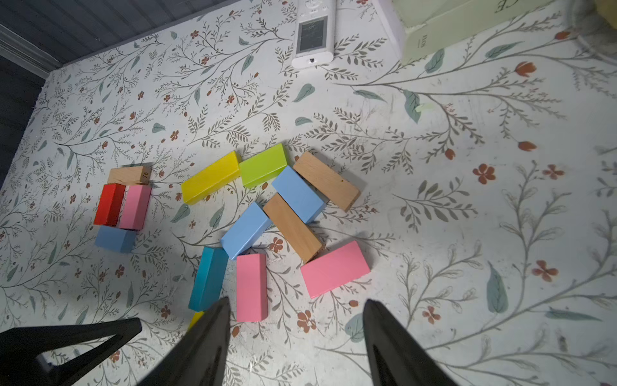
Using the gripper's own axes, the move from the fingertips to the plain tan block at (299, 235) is 0.2 cm left, 5.3 cm down and 11.9 cm forward.
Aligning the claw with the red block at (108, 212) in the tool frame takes 29.2 cm left and 8.8 cm down.
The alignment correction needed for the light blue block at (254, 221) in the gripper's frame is 5.3 cm left and 5.3 cm down.
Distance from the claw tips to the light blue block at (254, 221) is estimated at 16.1 cm.
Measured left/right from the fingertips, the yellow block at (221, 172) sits 10.2 cm left.
